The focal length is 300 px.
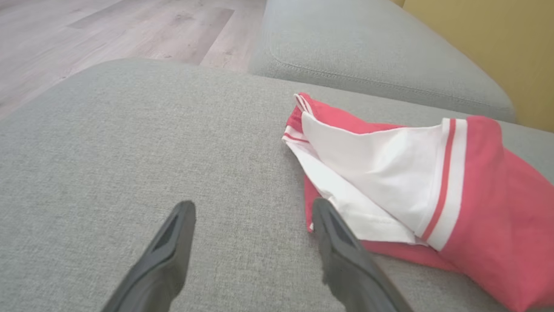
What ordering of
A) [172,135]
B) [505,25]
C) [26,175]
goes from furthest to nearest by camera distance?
[505,25]
[172,135]
[26,175]

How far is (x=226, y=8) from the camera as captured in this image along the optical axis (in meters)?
2.239

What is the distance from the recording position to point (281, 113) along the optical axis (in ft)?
1.063

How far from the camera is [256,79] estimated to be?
40.8 centimetres

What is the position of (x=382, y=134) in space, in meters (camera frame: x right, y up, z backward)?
(0.070, 0.014, -0.206)

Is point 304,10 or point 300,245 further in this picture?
point 304,10

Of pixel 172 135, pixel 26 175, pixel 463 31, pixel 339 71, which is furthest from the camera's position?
pixel 463 31

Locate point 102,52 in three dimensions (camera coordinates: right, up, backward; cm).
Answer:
(-76.0, 45.2, -125.8)

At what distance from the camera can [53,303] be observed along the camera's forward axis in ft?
0.448

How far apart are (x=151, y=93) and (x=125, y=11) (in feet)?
6.073

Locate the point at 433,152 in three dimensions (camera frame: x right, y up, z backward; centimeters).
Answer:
(10.0, 0.2, -19.9)

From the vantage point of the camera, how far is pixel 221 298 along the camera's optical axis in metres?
0.155

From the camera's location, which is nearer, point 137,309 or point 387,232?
point 137,309

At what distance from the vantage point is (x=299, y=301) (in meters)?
0.162

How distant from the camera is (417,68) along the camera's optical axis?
24.79 inches

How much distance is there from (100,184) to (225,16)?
2091mm

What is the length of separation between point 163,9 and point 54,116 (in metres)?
1.996

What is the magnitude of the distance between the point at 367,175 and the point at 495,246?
0.265ft

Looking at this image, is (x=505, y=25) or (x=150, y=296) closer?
(x=150, y=296)

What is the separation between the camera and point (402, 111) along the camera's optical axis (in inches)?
15.32

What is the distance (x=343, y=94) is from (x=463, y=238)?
26.5cm

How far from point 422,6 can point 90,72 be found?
1315 millimetres

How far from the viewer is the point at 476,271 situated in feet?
0.568
